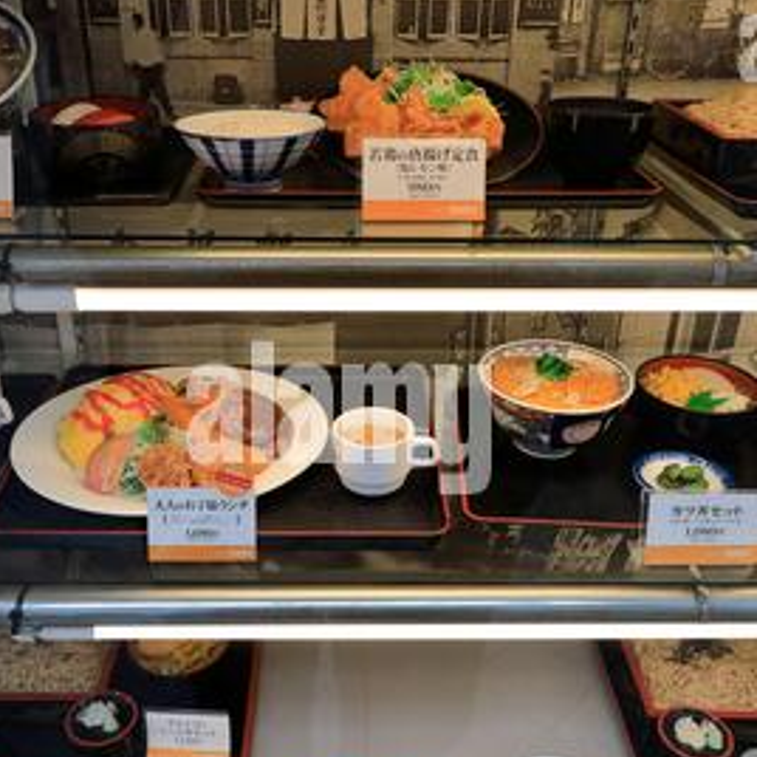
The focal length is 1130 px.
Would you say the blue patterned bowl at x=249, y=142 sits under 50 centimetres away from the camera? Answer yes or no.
no
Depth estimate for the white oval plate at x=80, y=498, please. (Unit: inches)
40.4
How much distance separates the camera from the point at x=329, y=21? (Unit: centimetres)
113.3
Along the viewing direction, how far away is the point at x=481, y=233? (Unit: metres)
0.913
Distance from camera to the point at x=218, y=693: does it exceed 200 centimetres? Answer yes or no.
no
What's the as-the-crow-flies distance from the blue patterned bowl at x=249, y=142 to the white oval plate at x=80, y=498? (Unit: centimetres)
35.3
